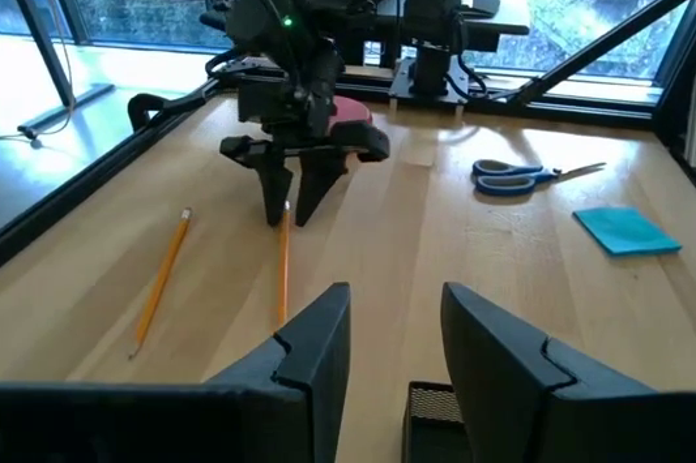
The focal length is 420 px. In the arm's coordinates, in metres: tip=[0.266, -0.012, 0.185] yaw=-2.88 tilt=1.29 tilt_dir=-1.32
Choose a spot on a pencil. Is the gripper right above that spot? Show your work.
Pencil: pixel (284, 274)
Going straight down, the gripper lands: below the image
Offset right in the image ≈ -0.063 m
Offset up in the image ≈ 0.223 m
Image right, in the arm's axes = (cos(yaw), sin(yaw)) = (cos(-2.88), sin(-2.88)) = (-0.966, -0.259)
Image up, in the arm's axes = (-sin(yaw), cos(yaw)) = (0.259, -0.966)
Move = offset right * image right + offset up * image up = -0.063 * (-0.966, -0.259) + 0.223 * (0.259, -0.966) = (0.119, -0.199) m
Goal = tip + move = (0.266, -0.012) + (0.119, -0.199) = (0.385, -0.211) m
Length of the move = sqrt(0.119^2 + (-0.199)^2) = 0.232 m
Lined up (within 0.02 m)? 0.232 >= 0.02, so no
